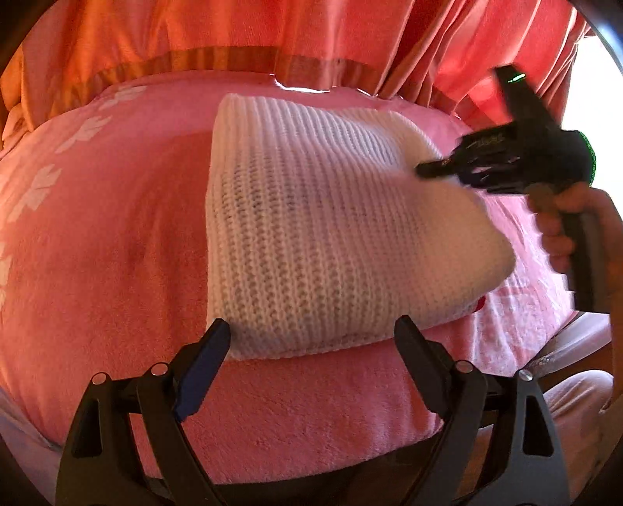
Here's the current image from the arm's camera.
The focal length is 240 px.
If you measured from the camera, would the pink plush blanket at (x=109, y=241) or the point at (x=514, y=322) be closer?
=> The pink plush blanket at (x=109, y=241)
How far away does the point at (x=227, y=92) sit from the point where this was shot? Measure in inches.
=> 13.3 in
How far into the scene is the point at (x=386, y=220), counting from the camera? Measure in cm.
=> 14.9 cm
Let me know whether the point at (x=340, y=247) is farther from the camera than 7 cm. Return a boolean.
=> True
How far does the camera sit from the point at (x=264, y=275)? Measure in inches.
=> 4.5 in
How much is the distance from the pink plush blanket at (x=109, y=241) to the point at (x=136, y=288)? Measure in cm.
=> 5.3 cm
